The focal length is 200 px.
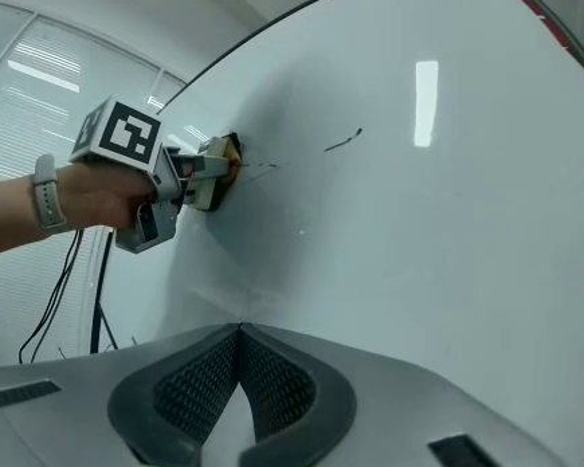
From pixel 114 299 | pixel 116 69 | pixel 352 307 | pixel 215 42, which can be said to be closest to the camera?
pixel 352 307

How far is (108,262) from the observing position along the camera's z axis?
23.86 inches

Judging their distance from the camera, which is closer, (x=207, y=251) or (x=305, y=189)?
(x=305, y=189)

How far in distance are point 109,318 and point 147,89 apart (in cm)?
141.0

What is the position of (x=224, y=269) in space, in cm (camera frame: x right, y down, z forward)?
(-8.6, 4.7, 25.1)

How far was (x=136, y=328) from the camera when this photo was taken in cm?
36.2

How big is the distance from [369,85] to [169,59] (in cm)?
168.3

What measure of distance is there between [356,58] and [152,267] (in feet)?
1.69

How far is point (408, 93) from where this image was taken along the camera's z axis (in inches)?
6.73

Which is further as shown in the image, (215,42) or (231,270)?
(215,42)

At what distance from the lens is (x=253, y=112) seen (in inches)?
11.61

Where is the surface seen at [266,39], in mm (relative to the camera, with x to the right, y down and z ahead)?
(-34, -419, 329)

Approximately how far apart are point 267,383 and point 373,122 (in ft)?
0.74

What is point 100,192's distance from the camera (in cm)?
13.8

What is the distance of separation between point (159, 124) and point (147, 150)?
1.43 inches

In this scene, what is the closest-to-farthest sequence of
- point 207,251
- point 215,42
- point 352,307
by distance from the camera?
point 352,307 < point 207,251 < point 215,42

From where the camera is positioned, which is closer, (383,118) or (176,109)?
(383,118)

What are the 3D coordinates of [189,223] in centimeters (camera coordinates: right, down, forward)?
(-17.6, -1.6, 32.1)

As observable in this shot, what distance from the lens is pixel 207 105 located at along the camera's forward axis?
39.7cm

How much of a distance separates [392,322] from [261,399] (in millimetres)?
111

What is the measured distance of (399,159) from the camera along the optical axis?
0.556 feet

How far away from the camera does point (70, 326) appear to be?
66.4cm

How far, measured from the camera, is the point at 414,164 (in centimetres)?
16.2
